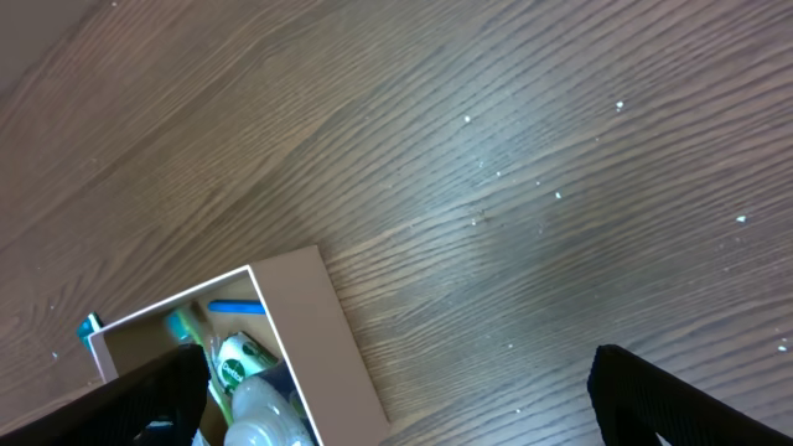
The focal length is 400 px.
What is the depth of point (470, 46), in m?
0.333
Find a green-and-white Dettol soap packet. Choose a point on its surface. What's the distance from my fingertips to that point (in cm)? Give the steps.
Where the fingertips would meet: pixel (392, 369), depth ≈ 9.5 cm
Green-and-white Dettol soap packet: pixel (243, 358), depth ≈ 39.2 cm
Ahead = object depth − fingertip depth = 39.2 − 9.5 = 29.7 cm
Right of the fingertips ≈ -14.6 cm
Down from the fingertips ≈ 9.9 cm
Straight-line distance = √(ahead² + right² + down²) = √(29.7² + (-14.6)² + 9.9²) = 34.5 cm
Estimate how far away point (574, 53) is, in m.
0.310
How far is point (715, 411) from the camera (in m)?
0.062
